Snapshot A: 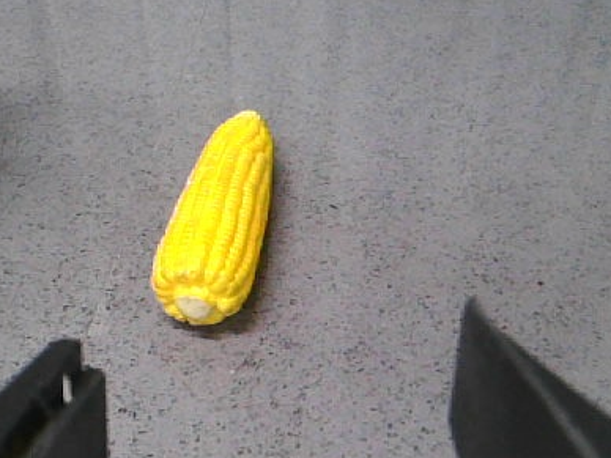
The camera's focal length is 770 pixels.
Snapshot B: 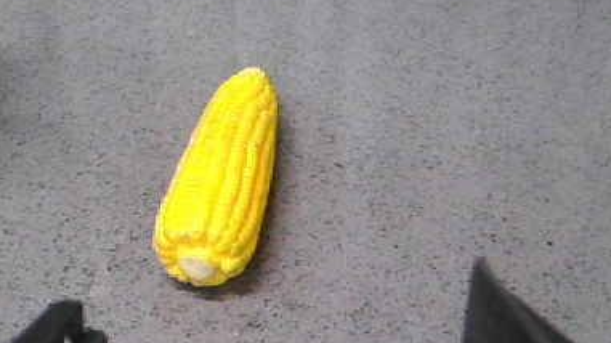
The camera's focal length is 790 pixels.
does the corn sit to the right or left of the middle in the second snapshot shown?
Left.

